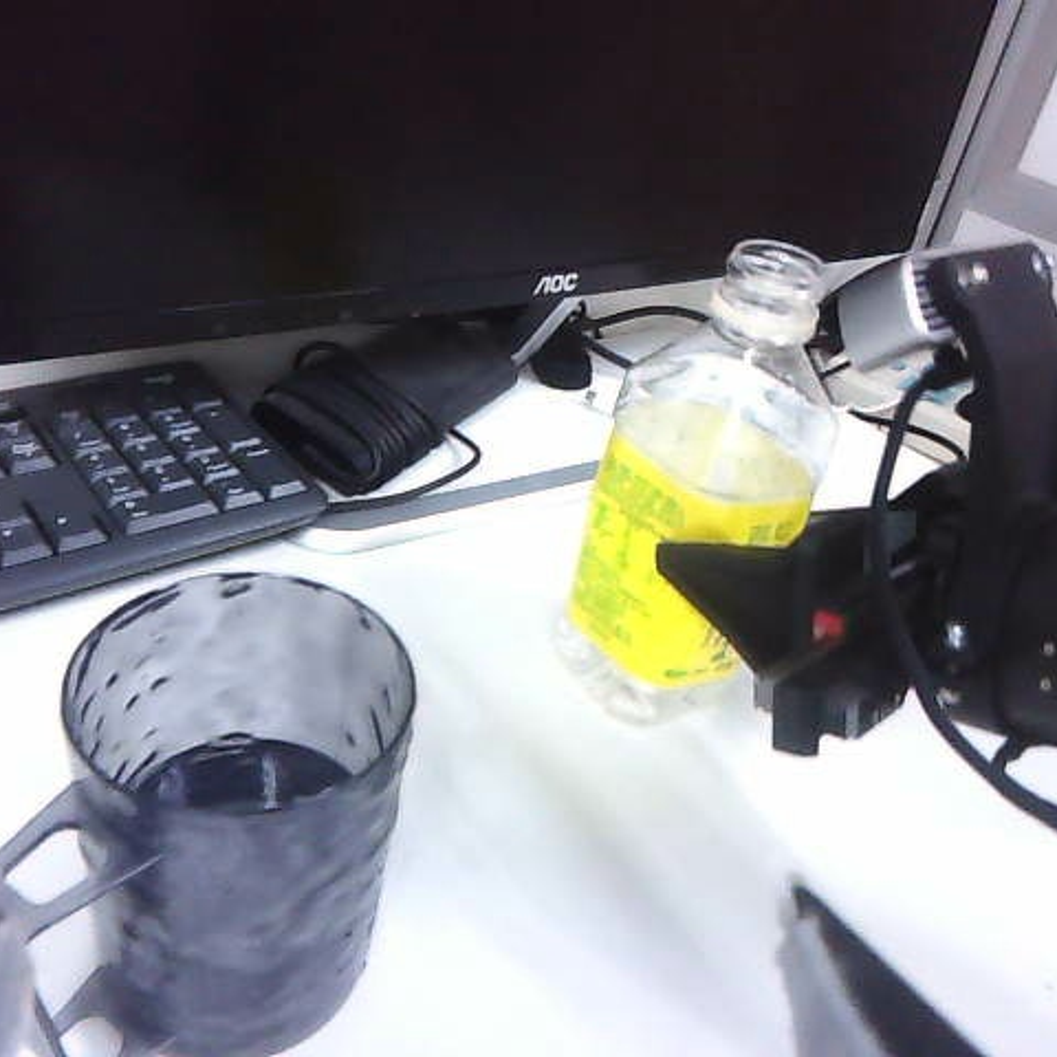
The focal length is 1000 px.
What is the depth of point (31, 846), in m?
0.196
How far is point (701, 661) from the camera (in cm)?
33.9
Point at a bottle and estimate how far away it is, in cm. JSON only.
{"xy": [718, 452], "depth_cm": 29.8}
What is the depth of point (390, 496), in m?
0.443
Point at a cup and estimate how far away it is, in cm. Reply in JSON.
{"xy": [238, 705], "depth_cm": 26.9}
